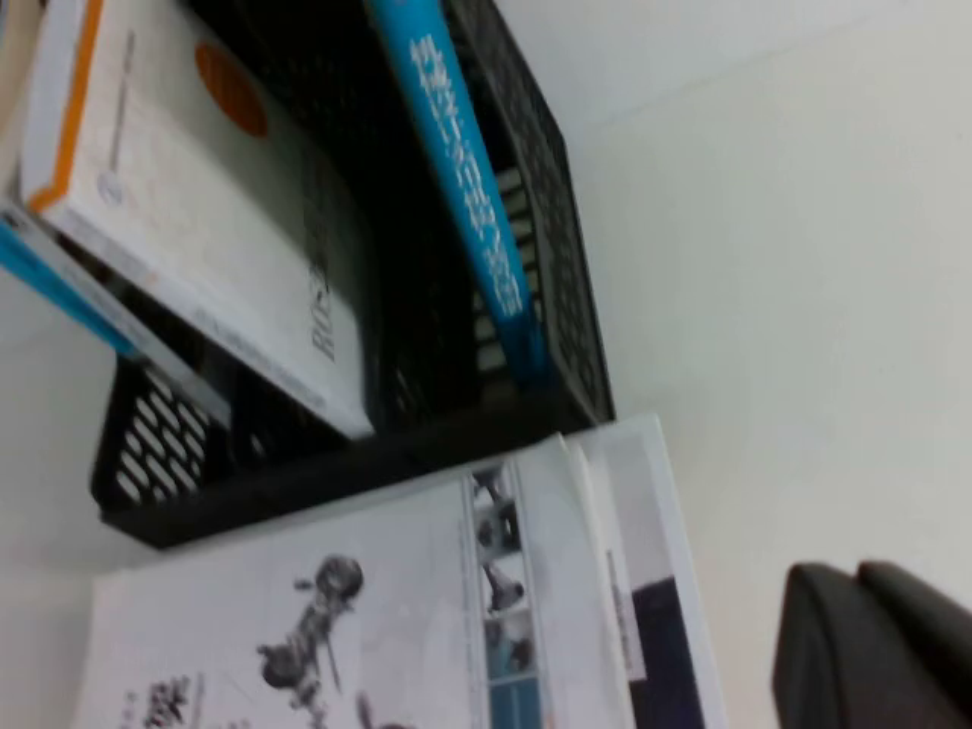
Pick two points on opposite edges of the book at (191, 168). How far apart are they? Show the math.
Real size ~ 19.4 cm
Edges: (36, 57), (371, 297)
Size in pixels = sqrt((371 - 36)**2 + (297 - 57)**2) = 412 px
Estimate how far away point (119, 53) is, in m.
0.365
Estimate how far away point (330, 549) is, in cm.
45.1
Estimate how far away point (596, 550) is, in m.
0.380
